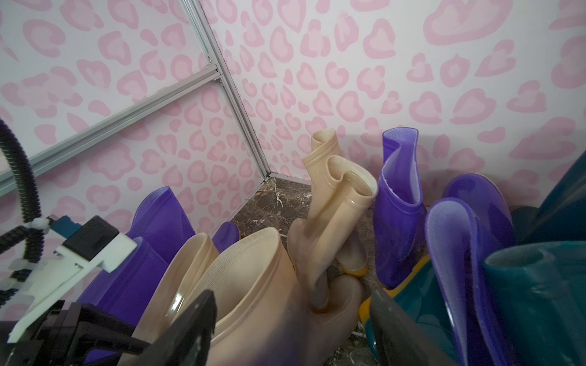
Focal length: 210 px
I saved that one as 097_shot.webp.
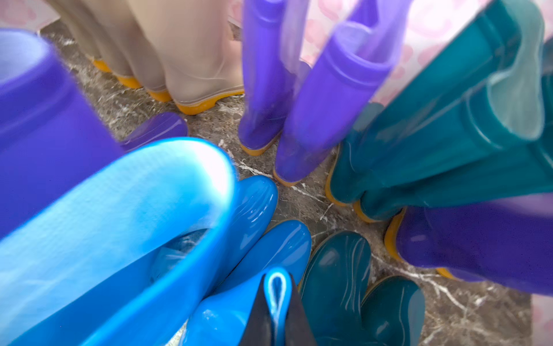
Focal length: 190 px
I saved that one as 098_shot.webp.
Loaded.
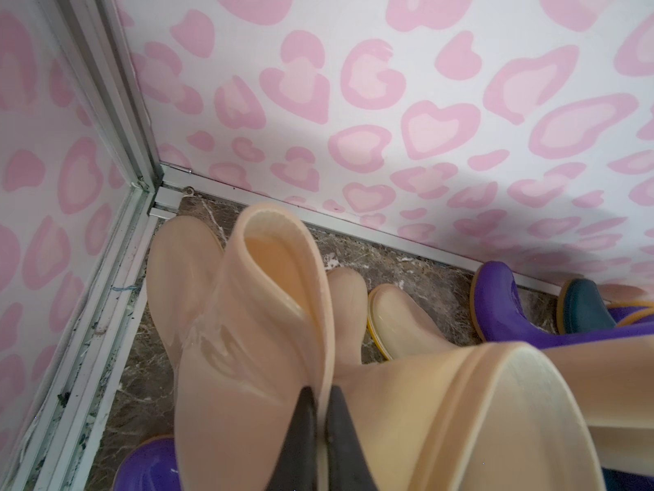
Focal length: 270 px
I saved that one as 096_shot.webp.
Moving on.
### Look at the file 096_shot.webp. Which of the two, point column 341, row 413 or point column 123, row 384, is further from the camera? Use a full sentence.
When point column 341, row 413 and point column 123, row 384 are compared by camera distance, the farther is point column 123, row 384.

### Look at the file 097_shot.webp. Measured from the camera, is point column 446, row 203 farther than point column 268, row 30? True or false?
False

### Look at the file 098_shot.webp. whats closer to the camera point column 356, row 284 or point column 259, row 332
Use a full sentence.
Of point column 356, row 284 and point column 259, row 332, the one in front from the camera's view is point column 259, row 332.

